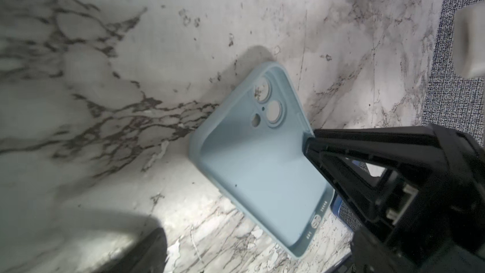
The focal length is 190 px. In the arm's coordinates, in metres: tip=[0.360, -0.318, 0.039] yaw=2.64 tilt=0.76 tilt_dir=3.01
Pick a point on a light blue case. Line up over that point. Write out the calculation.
Light blue case: at (248, 156)
Going straight down, the gripper lands at: (219, 209)
Offset right in the image ~ 0.020 m
Offset up in the image ~ 0.027 m
Image right, in the arm's axes = (cos(yaw), sin(yaw)) = (cos(2.64), sin(2.64)) = (-0.877, 0.481)
Image up, in the arm's axes = (-sin(yaw), cos(yaw)) = (-0.481, -0.877)
Move = offset right * image right + offset up * image up = 0.020 * (-0.877, 0.481) + 0.027 * (-0.481, -0.877) = (-0.031, -0.014) m
New position = tip + move = (0.360, -0.318) + (-0.031, -0.014) = (0.329, -0.332) m
Length of the move = sqrt((-0.031)**2 + (-0.014)**2) = 0.034 m
Lined up already (within 0.02 m)? 0.034 >= 0.02, so no
